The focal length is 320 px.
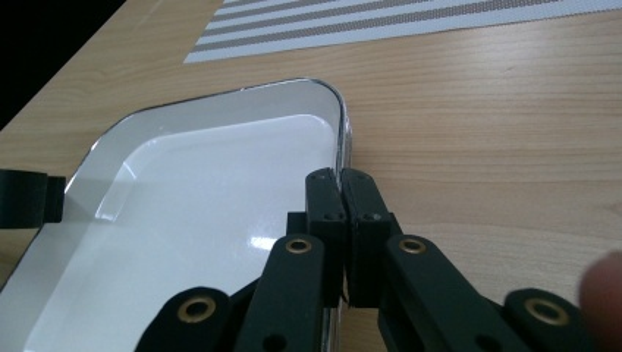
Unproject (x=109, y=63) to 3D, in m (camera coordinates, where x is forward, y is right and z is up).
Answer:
(0.319, -0.203, 0.113)

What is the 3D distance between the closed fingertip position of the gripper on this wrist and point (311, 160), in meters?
0.05

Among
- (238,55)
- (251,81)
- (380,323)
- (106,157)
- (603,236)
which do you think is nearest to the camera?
(380,323)

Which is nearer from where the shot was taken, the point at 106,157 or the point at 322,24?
the point at 106,157

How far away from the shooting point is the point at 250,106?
17.3 centimetres

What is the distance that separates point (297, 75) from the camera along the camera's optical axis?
0.21 m

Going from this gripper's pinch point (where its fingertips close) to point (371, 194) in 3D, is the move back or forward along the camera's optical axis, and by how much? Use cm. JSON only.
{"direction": "back", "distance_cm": 2.8}

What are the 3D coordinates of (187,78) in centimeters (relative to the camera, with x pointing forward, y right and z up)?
(25.6, -9.9, 7.8)

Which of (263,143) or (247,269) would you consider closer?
(247,269)

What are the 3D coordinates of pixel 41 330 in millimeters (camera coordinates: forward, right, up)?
(144, -122, -71)

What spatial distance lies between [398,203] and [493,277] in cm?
4.6

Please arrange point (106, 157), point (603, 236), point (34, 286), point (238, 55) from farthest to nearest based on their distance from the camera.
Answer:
point (238, 55) → point (106, 157) → point (34, 286) → point (603, 236)

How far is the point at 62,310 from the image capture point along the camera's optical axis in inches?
5.89

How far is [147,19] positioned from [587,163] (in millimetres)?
411

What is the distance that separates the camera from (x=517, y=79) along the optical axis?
0.16m

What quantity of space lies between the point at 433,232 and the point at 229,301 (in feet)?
0.32

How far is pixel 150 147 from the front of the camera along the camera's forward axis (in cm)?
20.2

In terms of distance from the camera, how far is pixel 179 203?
0.17 metres

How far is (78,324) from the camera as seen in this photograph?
13.9 centimetres

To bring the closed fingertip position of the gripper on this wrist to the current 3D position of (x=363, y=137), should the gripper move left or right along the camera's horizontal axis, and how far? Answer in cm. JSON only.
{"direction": "right", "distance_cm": 1.9}

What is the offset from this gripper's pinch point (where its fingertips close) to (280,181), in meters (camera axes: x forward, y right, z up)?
(0.044, -0.023, 0.004)

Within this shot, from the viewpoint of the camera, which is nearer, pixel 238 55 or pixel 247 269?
pixel 247 269

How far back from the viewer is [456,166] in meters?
0.14

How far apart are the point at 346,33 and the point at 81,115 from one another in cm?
23.4

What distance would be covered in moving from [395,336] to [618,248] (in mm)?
97

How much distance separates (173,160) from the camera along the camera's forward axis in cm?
19.1

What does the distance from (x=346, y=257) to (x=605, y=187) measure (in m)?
0.11
